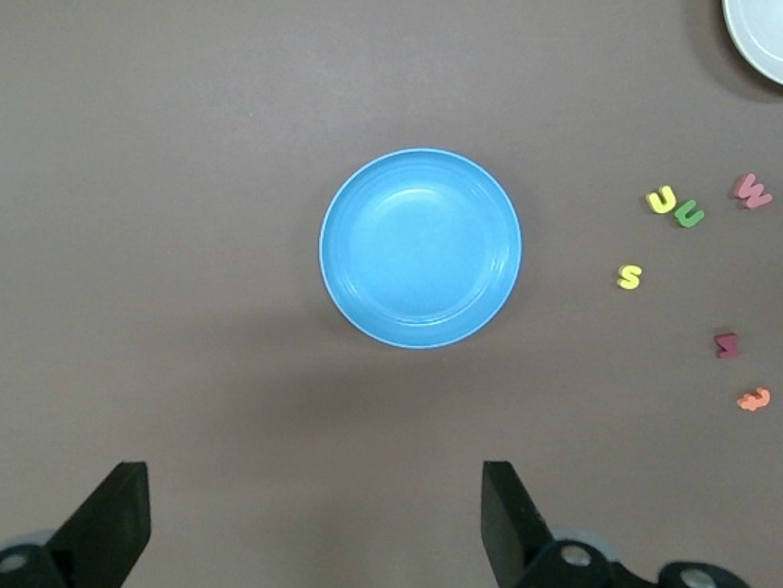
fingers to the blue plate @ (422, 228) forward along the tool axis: 41.1 cm
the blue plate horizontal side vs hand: Right
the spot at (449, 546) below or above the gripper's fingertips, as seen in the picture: Below
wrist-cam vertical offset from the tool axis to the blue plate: Up 5.9 cm
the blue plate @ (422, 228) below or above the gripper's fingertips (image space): Above
